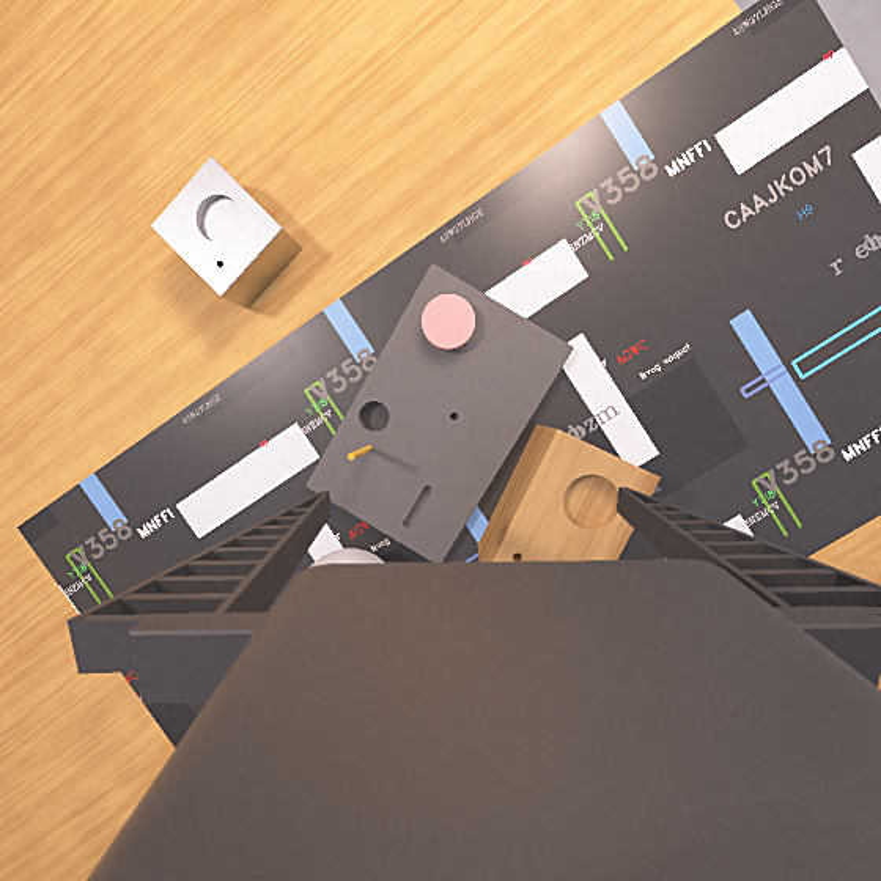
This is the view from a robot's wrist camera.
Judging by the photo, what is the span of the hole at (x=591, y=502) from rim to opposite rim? 31 mm
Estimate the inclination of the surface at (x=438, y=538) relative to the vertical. 90°
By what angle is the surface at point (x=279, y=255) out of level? 90°
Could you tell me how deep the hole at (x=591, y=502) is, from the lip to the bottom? 6 mm
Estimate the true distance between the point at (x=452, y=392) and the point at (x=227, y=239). 171 mm
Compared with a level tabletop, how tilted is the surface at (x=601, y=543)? 0°
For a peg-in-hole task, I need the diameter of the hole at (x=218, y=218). 29 mm
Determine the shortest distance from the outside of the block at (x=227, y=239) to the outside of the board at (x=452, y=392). 84 mm
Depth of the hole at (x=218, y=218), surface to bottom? 5 mm
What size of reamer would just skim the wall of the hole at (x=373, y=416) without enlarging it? 21 mm
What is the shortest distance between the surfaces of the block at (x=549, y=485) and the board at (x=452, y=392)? 7 mm
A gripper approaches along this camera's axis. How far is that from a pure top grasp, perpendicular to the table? 5°
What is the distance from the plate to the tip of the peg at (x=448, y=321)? 10 mm
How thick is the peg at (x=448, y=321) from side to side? 35 mm
